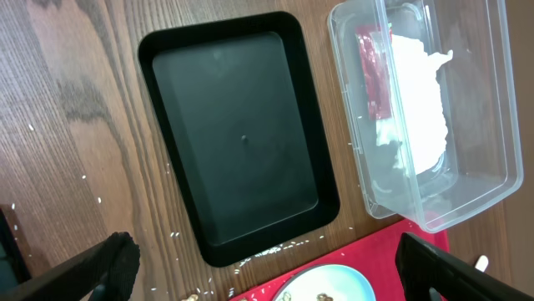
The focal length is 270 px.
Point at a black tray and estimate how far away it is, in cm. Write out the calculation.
Location: (227, 71)
Edges: (213, 22), (280, 243)
Size in the image = sqrt((280 - 213)**2 + (243 - 22)**2) = 231 px
Physical size ~ 28.4 cm
Depth = focal length * physical size / size in the image = 270 * 28.4 / 231 = 33.2 cm
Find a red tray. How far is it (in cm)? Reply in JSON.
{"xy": [368, 255], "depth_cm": 42.6}
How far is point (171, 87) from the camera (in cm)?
32.0
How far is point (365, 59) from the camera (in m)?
0.386
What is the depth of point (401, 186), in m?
0.350
